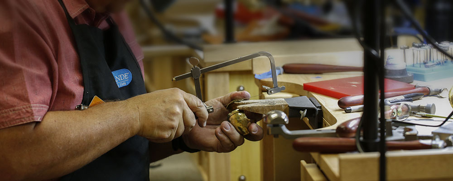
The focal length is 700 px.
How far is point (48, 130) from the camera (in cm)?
108.6
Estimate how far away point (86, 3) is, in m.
1.223
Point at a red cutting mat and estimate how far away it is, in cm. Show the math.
Position in the image: (350, 87)
Edges: (303, 88), (413, 85)
Span in pixels = √((413 − 303)² + (88 − 85)²) = 110 px
Real span ≈ 20.9 cm
Distance = focal length × real span / span in pixels = 700 × 20.9 / 110 = 133.0 cm
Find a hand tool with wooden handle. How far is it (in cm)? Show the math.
Position in the image: (351, 145)
Edges: (292, 145), (445, 145)
Span in pixels = 445 − 292 = 153 px
Real span ≈ 21.9 cm
Distance = focal length × real span / span in pixels = 700 × 21.9 / 153 = 100.2 cm
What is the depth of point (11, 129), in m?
1.065
